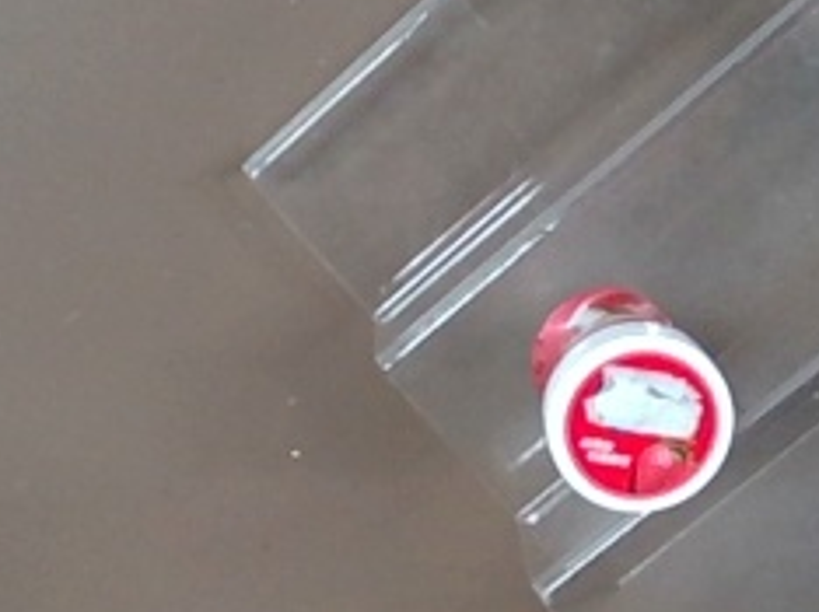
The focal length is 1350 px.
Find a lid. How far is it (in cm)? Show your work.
Position in the image: (638, 410)
Endpoints: (544, 417), (733, 417)
Apparent span = 733 - 544 = 189 px
Physical span ~ 5.5 cm
Depth = focal length * physical span / apparent span = 1350 * 5.5 / 189 = 39.3 cm
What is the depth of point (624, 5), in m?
0.52
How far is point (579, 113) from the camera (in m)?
0.53
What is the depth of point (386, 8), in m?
0.52
